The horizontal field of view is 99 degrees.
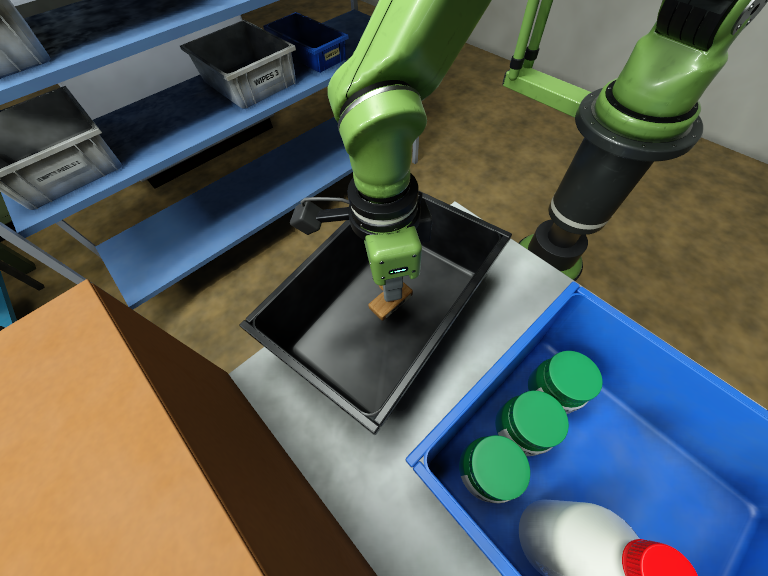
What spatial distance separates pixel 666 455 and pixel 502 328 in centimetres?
23.9

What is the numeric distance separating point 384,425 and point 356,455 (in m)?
0.050

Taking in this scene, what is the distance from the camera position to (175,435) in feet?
0.667

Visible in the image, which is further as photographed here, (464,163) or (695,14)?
(464,163)

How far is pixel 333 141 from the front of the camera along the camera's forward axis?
1.698m

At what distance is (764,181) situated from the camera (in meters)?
1.686

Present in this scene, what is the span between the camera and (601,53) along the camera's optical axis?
6.545 ft

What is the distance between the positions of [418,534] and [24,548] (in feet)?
1.104

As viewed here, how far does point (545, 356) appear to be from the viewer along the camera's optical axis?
47.3 centimetres

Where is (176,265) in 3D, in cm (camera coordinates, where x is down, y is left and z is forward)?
(-9.0, 83.4, 132.7)

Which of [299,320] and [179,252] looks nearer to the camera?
[299,320]

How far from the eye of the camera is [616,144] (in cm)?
46.9

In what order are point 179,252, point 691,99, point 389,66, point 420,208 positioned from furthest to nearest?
point 179,252 → point 691,99 → point 420,208 → point 389,66

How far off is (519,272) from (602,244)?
4.151 ft

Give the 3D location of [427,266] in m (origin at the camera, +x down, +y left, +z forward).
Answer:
(-0.037, -0.074, 0.563)

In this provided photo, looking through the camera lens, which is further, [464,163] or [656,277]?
[464,163]

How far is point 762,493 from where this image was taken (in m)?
0.356

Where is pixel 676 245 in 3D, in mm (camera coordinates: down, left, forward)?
(-194, -1334, 1507)

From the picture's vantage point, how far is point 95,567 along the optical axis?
172 millimetres

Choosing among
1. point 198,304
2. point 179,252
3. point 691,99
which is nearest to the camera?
point 691,99

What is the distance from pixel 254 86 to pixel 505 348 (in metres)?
1.149

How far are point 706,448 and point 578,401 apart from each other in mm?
158

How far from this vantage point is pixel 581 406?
1.306 feet
